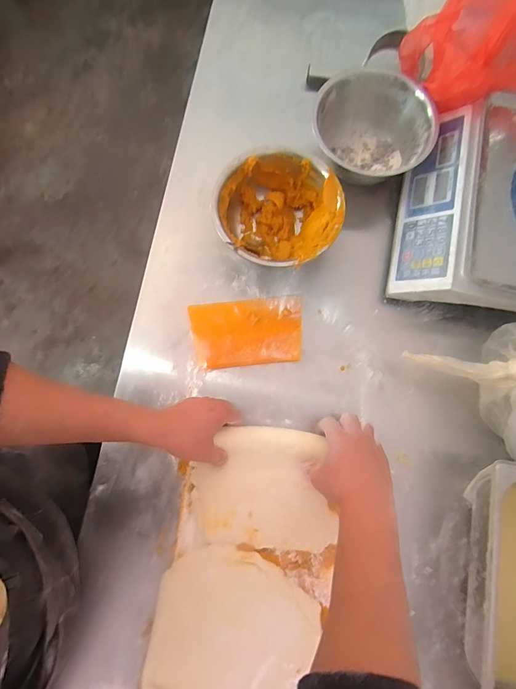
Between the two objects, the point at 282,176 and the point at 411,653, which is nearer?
the point at 411,653

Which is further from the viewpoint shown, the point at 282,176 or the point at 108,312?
the point at 108,312

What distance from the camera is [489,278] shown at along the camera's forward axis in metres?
0.52

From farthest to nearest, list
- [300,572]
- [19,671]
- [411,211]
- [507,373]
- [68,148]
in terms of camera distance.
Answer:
[68,148]
[411,211]
[300,572]
[507,373]
[19,671]

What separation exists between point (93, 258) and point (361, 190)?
1303 millimetres

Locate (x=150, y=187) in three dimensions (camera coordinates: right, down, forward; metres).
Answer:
(-0.501, -0.730, 1.686)

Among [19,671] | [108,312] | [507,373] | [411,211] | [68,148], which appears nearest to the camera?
[19,671]

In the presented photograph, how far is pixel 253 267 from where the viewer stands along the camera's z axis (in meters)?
0.64

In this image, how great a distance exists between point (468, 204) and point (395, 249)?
12.2 cm

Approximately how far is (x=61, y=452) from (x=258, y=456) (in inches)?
14.93

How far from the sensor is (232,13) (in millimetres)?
762

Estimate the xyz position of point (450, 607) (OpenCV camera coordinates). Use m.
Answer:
(0.286, 0.390, 0.538)

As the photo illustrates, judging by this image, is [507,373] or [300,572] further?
[300,572]

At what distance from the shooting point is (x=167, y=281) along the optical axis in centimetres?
65.1

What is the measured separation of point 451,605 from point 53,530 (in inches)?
23.09

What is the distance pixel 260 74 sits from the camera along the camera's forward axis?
0.72 m

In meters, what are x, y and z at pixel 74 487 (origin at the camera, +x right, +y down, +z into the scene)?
(-0.332, 0.258, 0.655)

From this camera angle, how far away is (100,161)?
69.43 inches

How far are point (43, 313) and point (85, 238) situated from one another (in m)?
0.38

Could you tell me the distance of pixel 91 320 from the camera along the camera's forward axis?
4.793ft

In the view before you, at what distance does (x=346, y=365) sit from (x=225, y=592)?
38.5cm

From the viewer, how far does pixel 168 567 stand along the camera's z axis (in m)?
0.53

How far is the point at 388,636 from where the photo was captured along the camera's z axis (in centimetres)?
29.0
